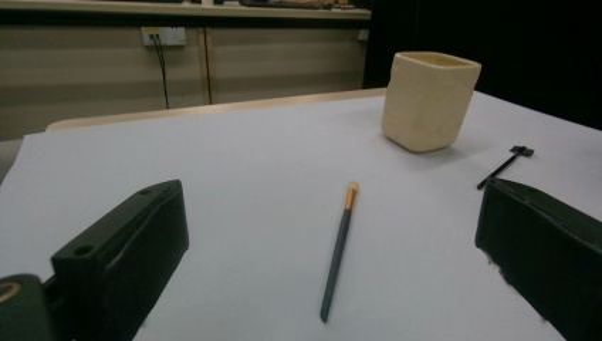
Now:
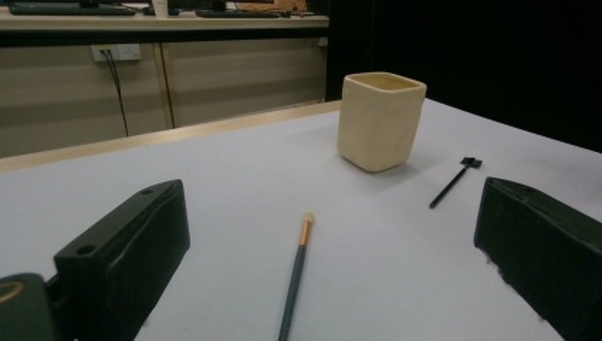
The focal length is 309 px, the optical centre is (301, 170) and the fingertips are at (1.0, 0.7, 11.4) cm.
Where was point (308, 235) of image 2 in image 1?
[353, 201]
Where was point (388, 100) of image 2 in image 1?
[440, 76]
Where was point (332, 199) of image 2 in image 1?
[376, 173]
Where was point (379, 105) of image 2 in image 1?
[431, 82]
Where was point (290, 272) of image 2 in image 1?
[335, 232]
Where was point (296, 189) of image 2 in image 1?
[339, 162]
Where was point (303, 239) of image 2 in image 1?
[348, 204]
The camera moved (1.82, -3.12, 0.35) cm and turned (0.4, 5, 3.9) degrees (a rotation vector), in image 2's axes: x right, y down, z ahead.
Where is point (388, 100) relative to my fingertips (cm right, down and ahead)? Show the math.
Same point in image 1: (440, 76)
Lens distortion: small
With the camera's turn undone = (440, 76) rotated by (-0.4, -5, -3.9) degrees = (402, 73)
Parallax in y = 73 - 100 = -27 px
Pixels from centre = 73 - 170 = -97 px
Depth = (focal length * move down - pixels from centre * move ahead) / parallax = (309 * (-3.12) - (-97) * 0.35) / (-27) = (-964.08 - (-33.95)) / (-27) = -930.13 / (-27) = 34.4 cm
Right of the camera = (x - centre x) * depth / focal length = (388 - 301) * 34.4 / 309 = 9.7 cm
Down from the camera = (y - centre y) * depth / focal length = (100 - 170) * 34.4 / 309 = -7.8 cm
From the fingertips = (right, down, depth) - fingertips = (9.7, -7.8, 34.4) - (1.0, 0.7, 11.4) = (8.7, -8.5, 23.0) cm
Would closing now pinch that exact spot? no
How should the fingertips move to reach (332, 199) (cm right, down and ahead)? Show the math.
Same point in image 1: (376, 173)
Lens distortion: small
With the camera's turn undone = (376, 173) rotated by (-0.4, -5, -3.9) degrees = (348, 171)
Parallax in y = 171 - 199 = -28 px
Pixels from centre = 171 - 170 = 1 px
Depth = (focal length * move down - pixels from centre * move ahead) / parallax = (309 * (-3.12) - 1 * 0.35) / (-28) = (-964.08 - 0.35) / (-28) = -964.43 / (-28) = 34.4 cm
Right of the camera = (x - centre x) * depth / focal length = (332 - 301) * 34.4 / 309 = 3.5 cm
Down from the camera = (y - centre y) * depth / focal length = (199 - 170) * 34.4 / 309 = 3.2 cm
From the fingertips = (right, down, depth) - fingertips = (3.5, 3.2, 34.4) - (1.0, 0.7, 11.4) = (2.5, 2.5, 23.0) cm
Would closing now pinch that exact spot? no
